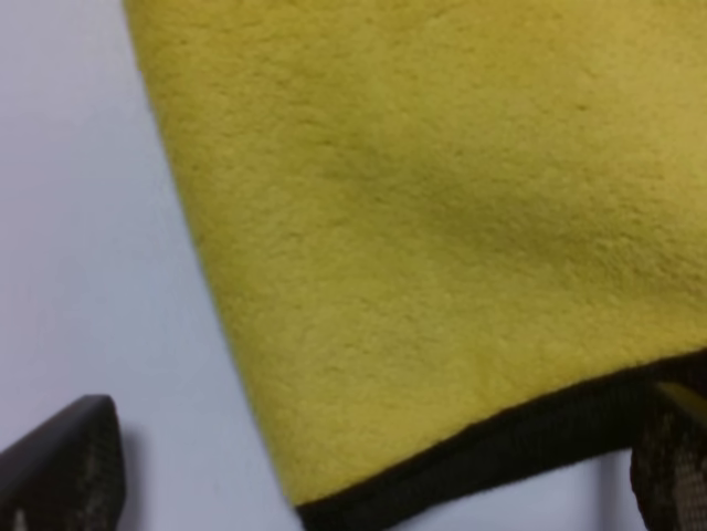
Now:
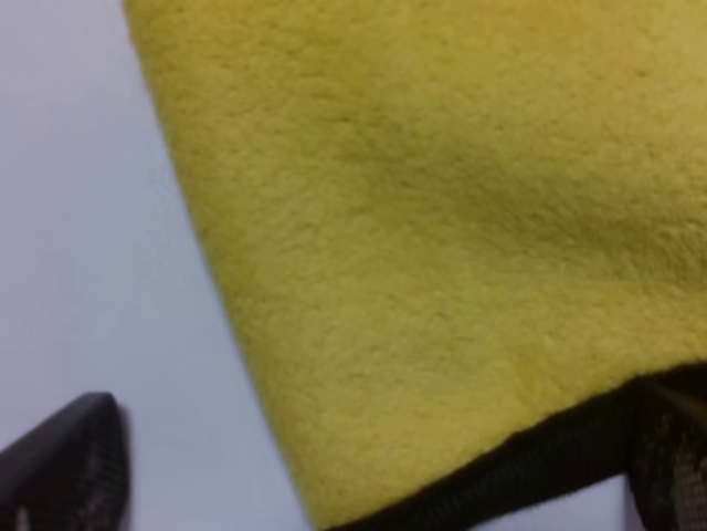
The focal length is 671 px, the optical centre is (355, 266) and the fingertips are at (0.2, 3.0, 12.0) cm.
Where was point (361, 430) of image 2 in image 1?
[334, 416]
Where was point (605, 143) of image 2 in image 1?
[549, 168]
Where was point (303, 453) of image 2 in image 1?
[282, 435]
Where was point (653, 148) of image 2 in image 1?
[589, 173]
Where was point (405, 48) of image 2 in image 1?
[380, 82]
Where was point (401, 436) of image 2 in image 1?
[369, 423]
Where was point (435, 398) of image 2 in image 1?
[401, 391]
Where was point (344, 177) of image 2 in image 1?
[325, 193]
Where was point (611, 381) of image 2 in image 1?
[559, 380]
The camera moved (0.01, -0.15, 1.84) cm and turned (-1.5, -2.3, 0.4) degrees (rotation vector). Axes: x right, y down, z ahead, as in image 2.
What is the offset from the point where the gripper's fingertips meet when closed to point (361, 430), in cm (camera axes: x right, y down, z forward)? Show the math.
Match in image 1: (334, 416)
Lens distortion: small
With the camera's turn undone = (334, 416) rotated by (1.5, 2.3, -0.4) degrees = (362, 398)
Shift in y = 398 − 430 = -32 px
Pixels from centre = 398 − 266 = 132 px
Depth = (focal length × move down − pixels from centre × move ahead) / shift = (671 × (-0.15) − 132 × 1.84) / (-32) = (-100.65 − 242.88) / (-32) = -343.53 / (-32) = 10.7 cm
Right of the camera = (x − centre x) × depth / focal length = (361 − 355) × 10.7 / 671 = 0.1 cm
Down from the camera = (y − centre y) × depth / focal length = (430 − 266) × 10.7 / 671 = 2.6 cm
Offset = (right, down, depth) − fingertips = (0.1, 2.6, 10.7) − (0.2, 3.0, 12.0) = (-0.1, -0.4, -1.3) cm
Between the fingers? yes
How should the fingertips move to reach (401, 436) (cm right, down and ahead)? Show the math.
Match in image 1: (369, 423)
Lens distortion: small
With the camera's turn undone = (369, 423) rotated by (1.5, 2.3, -0.4) degrees = (397, 405)
Shift in y = 405 − 436 = -31 px
Pixels from centre = 405 − 266 = 139 px
Depth = (focal length × move down − pixels from centre × move ahead) / shift = (671 × (-0.15) − 139 × 1.84) / (-31) = (-100.65 − 255.76) / (-31) = -356.41 / (-31) = 11.5 cm
Right of the camera = (x − centre x) × depth / focal length = (401 − 355) × 11.5 / 671 = 0.8 cm
Down from the camera = (y − centre y) × depth / focal length = (436 − 266) × 11.5 / 671 = 2.9 cm
Offset = (right, down, depth) − fingertips = (0.8, 2.9, 11.5) − (0.2, 3.0, 12.0) = (0.6, -0.1, -0.5) cm
Between the fingers? yes
